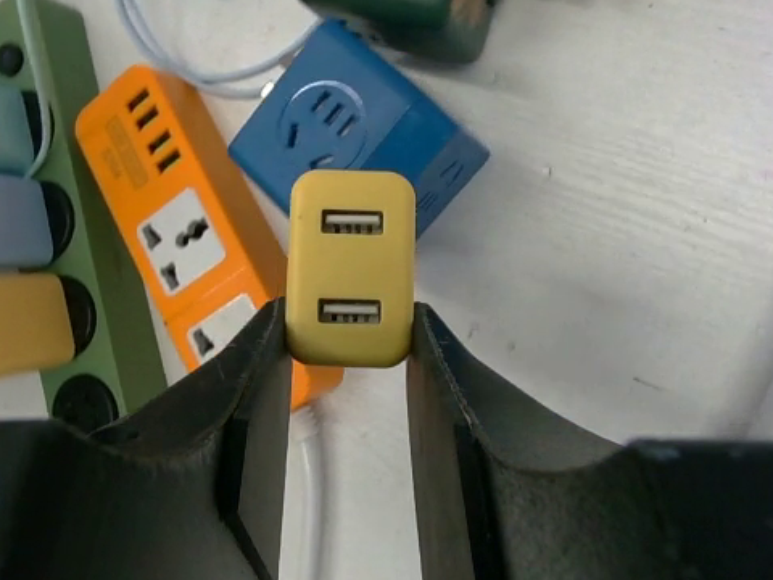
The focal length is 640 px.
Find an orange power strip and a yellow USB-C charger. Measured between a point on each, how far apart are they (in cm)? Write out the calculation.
Orange power strip: at (198, 236), depth ≈ 25.6 cm
Yellow USB-C charger: at (351, 216), depth ≈ 13.1 cm
Offset across the image ≈ 6.3 cm
Depth offset = 25.6 - 13.1 = 12.5 cm
Straight-line distance = sqrt(offset across the image^2 + depth offset^2) = sqrt(6.3^2 + 12.5^2) = 14.0 cm
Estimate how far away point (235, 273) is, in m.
0.25
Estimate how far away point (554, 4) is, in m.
0.23
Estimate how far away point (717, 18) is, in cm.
21.3
